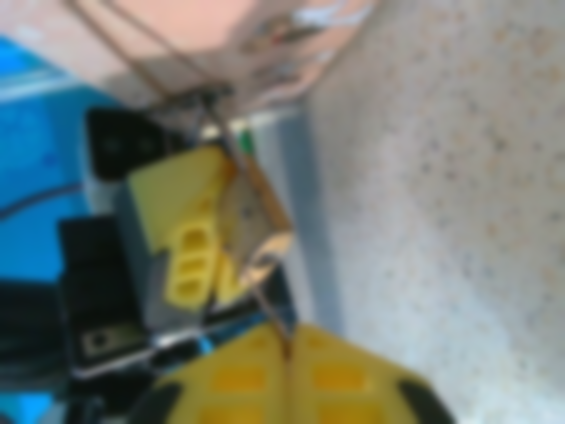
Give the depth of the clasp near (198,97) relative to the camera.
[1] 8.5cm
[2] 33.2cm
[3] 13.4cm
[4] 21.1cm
[3]
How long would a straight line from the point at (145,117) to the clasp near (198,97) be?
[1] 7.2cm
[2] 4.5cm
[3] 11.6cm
[1]
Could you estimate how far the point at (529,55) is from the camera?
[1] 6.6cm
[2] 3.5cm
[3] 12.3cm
[1]
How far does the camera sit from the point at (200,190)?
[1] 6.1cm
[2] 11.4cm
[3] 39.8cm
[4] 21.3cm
[2]
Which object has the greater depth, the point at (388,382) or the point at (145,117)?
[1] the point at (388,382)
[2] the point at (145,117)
[2]
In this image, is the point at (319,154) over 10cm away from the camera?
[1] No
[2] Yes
[2]
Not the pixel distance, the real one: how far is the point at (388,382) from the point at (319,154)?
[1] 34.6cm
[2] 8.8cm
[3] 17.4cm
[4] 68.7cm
[3]
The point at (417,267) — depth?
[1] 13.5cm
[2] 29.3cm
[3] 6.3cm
[1]
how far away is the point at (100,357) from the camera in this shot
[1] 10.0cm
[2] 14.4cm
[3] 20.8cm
[2]
